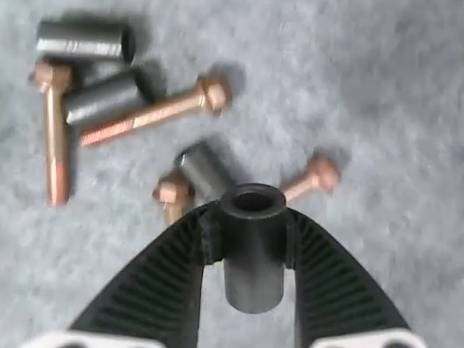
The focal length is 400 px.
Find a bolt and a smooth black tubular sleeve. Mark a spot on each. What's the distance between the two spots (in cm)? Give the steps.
Bolt: at (52, 80), depth ≈ 17.1 cm
Smooth black tubular sleeve: at (60, 40), depth ≈ 16.5 cm
Gap in the image plane ≈ 1.7 cm
Depth gap = 17.1 − 16.5 = 0.6 cm
Straight-line distance = √(gap in the image plane² + depth gap²) = √(1.7² + 0.6²) = 1.8 cm
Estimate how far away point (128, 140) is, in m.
0.198
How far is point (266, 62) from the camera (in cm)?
18.5
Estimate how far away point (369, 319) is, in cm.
8.4
